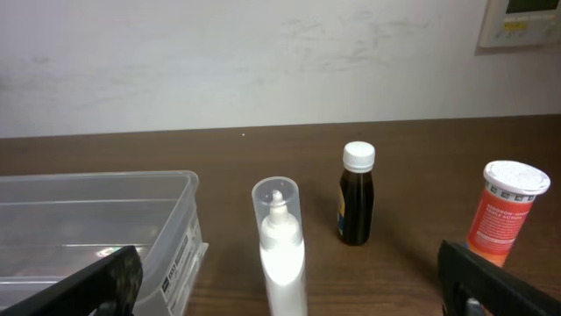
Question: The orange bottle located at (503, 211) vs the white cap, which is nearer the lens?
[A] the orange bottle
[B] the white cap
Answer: [A] the orange bottle

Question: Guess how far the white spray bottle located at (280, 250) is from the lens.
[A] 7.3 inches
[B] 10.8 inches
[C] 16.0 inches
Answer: [A] 7.3 inches

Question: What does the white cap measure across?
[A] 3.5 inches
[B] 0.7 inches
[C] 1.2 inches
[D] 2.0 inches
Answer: [C] 1.2 inches

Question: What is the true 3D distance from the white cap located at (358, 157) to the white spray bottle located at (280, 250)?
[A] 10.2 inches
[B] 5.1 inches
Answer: [B] 5.1 inches

